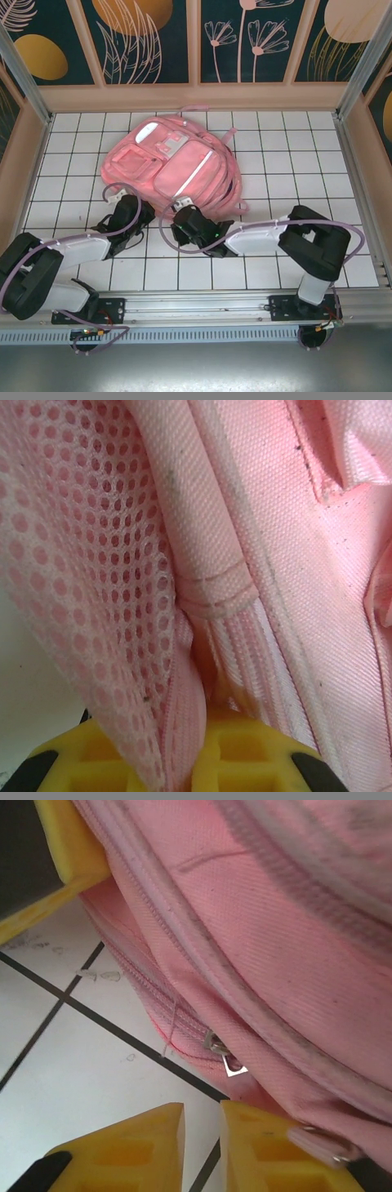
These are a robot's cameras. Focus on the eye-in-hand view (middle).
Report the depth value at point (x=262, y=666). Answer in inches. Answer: 3.3
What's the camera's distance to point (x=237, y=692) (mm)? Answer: 83
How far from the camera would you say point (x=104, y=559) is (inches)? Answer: 3.1
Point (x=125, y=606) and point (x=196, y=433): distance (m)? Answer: 0.043
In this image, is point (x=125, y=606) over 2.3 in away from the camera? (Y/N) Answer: Y
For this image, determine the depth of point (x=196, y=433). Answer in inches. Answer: 2.8
